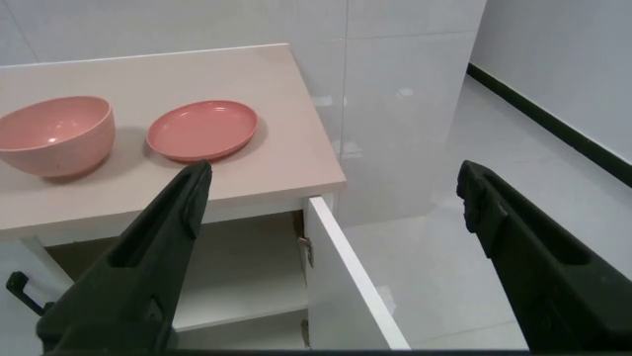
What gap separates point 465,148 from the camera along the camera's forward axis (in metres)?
1.689

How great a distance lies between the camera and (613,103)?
4.706ft

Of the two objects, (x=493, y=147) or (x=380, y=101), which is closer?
(x=380, y=101)

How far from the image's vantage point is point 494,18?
196.9 centimetres

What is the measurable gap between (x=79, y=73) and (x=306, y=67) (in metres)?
0.569

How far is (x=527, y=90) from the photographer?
1841mm

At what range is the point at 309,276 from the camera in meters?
0.554

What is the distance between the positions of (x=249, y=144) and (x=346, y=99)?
62.2 centimetres

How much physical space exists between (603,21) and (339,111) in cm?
131.2

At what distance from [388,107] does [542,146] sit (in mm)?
1120

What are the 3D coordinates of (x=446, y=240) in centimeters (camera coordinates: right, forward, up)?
(52.3, 126.0, -25.3)

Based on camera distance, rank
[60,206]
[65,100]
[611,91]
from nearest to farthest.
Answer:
[60,206], [65,100], [611,91]

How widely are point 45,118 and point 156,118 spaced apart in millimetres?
153

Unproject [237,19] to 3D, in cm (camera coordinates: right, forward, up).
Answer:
(-19.6, 82.9, 40.5)

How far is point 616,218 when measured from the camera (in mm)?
1322

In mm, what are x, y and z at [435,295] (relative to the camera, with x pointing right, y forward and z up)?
(416, 1088, -403)

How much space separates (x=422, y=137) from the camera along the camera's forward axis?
1209 millimetres

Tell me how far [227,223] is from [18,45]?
0.668 meters

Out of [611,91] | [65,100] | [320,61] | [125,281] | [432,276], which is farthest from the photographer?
[611,91]

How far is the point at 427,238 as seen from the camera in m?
1.272

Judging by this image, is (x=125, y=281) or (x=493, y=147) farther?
(x=493, y=147)

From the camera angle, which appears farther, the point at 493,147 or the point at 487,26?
the point at 487,26

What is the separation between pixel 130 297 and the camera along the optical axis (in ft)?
0.217
